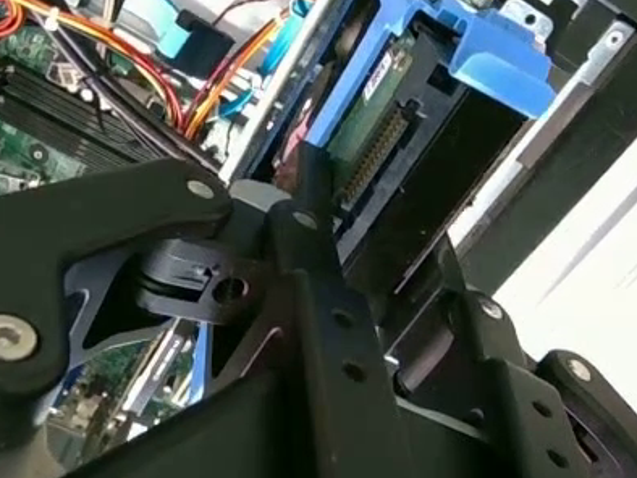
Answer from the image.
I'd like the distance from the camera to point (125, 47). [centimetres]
27.8 centimetres
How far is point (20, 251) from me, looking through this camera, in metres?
0.078 metres
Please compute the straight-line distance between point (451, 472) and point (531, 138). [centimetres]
15.1 centimetres
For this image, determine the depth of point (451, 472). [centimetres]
8.3 centimetres
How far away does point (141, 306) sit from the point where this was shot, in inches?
4.2 inches
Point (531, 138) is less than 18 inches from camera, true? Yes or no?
Yes
